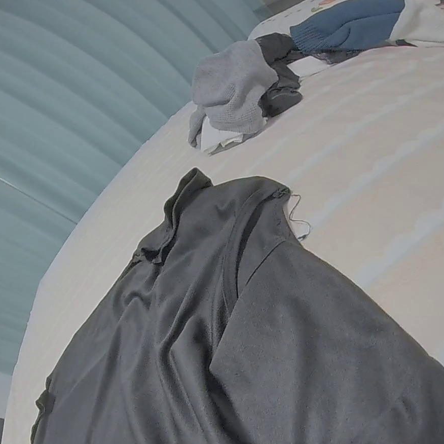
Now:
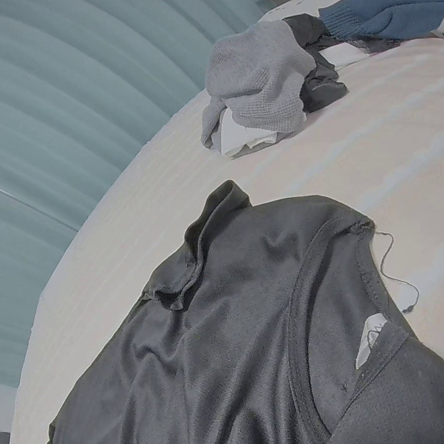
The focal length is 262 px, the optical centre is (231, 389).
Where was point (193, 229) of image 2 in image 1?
[169, 203]
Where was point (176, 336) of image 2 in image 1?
[154, 280]
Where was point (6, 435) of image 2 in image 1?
[0, 421]
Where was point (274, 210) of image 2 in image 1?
[226, 187]
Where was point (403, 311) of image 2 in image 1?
[299, 238]
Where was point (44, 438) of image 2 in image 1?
[42, 388]
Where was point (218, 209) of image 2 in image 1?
[186, 188]
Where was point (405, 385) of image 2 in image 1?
[290, 274]
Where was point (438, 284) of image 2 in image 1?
[324, 219]
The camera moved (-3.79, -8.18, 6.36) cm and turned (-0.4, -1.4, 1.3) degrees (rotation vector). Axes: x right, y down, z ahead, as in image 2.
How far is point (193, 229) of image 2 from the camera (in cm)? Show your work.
Match in image 1: (169, 203)
Lens distortion: too large to triangulate
Depth by eye: about 19.4 cm
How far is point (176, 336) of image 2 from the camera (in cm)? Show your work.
Match in image 1: (154, 280)
Lens distortion: too large to triangulate
Depth by eye: about 23.3 cm
